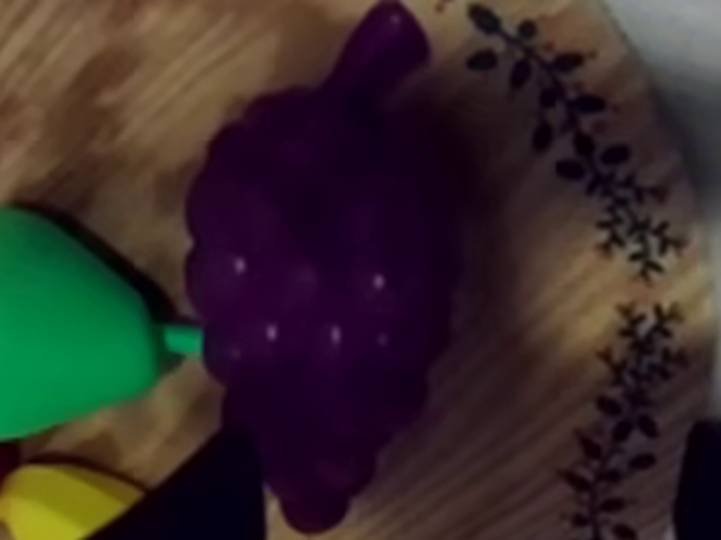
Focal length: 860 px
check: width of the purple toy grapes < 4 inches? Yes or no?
yes
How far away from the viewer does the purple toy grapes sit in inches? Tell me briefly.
7.1 inches from the camera.
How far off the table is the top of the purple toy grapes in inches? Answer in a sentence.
It reaches 2.2 inches.
